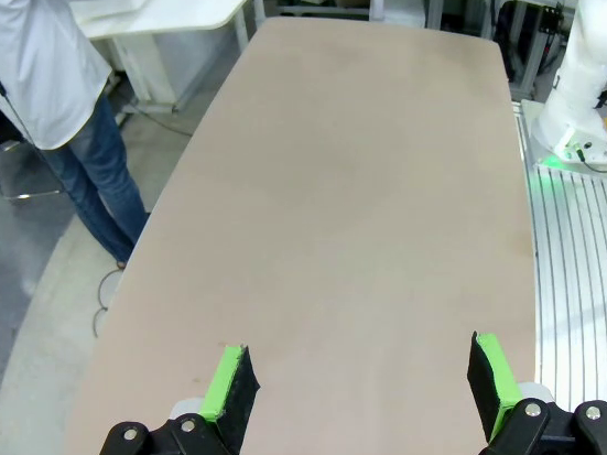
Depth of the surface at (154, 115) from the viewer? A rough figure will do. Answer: The distance from the camera to the surface at (154, 115) is 2262 mm.
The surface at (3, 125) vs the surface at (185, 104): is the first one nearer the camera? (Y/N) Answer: Y.
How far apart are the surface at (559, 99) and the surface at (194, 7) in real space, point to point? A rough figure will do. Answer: distance from the surface at (559, 99) to the surface at (194, 7) is roughly 1071 mm
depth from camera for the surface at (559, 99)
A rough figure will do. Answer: Relative to the camera, the surface at (559, 99) sits at a depth of 734 mm.
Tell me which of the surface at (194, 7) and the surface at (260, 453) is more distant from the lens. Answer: Of the surface at (194, 7) and the surface at (260, 453), the more remote from the camera is the surface at (194, 7).
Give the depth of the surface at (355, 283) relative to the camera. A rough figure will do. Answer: In this image, the depth of the surface at (355, 283) is roughly 533 mm.
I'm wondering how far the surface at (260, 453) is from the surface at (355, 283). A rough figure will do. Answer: The vector from the surface at (355, 283) to the surface at (260, 453) has a length of 253 mm.
